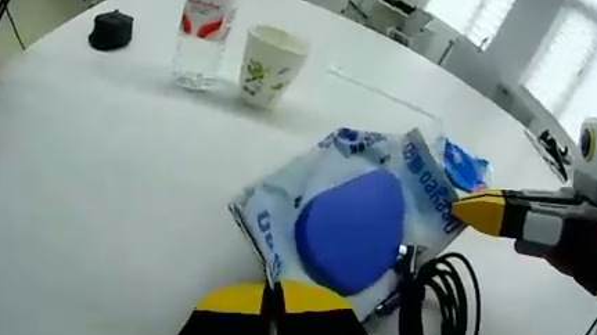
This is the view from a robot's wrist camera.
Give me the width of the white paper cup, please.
It measures about 0.059 m.
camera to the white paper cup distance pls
Looks like 0.290 m.
